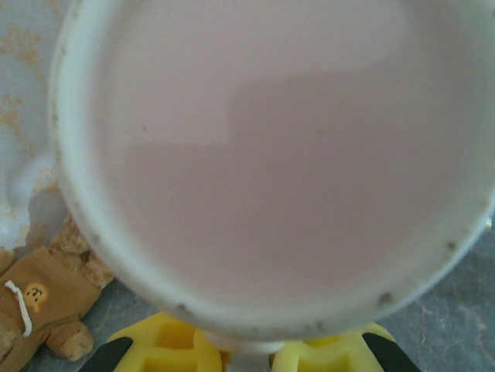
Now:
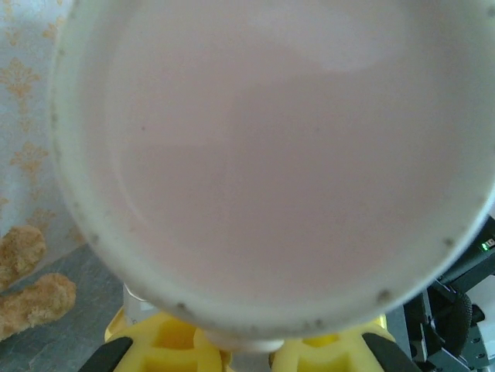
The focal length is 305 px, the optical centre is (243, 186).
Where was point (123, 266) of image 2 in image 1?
moved
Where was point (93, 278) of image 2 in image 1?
hidden
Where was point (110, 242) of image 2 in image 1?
moved
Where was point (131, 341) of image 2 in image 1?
on the gripper
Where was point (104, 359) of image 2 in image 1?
on the gripper
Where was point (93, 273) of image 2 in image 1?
hidden
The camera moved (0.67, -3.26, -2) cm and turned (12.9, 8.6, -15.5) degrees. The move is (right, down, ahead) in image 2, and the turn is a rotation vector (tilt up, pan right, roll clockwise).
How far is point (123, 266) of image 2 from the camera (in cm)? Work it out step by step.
Match in image 1: it moved, so can't triangulate
Estimated depth ≈ 4.5 cm
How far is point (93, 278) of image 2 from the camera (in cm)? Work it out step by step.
Match in image 1: hidden, so can't triangulate
Estimated depth ≈ 57.6 cm
